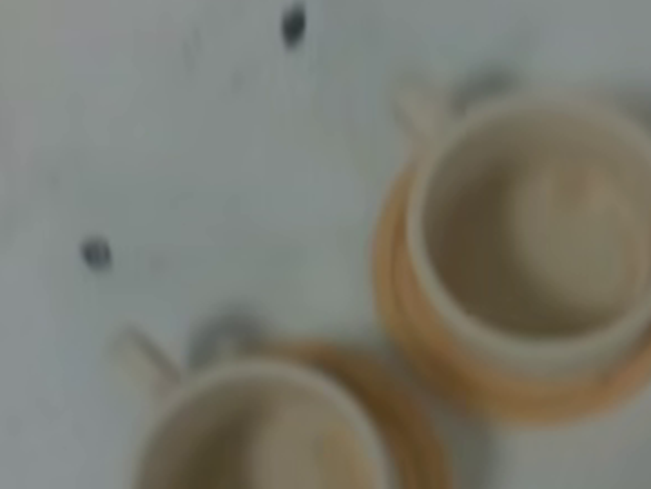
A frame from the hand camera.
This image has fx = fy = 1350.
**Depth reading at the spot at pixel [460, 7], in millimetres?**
330 millimeters or so.

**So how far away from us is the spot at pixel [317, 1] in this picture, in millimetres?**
Maybe 335 millimeters.

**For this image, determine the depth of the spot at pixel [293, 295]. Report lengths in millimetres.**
It's roughly 321 millimeters from the lens.

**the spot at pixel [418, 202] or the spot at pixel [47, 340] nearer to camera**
That's the spot at pixel [418, 202].

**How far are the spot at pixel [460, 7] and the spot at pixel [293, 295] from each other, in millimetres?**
That's roughly 80 millimeters.

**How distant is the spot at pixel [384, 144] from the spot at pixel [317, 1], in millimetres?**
Around 40 millimeters, point to point.

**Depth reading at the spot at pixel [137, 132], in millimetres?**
Looks like 334 millimeters.

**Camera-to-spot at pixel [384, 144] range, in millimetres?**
About 325 millimeters.

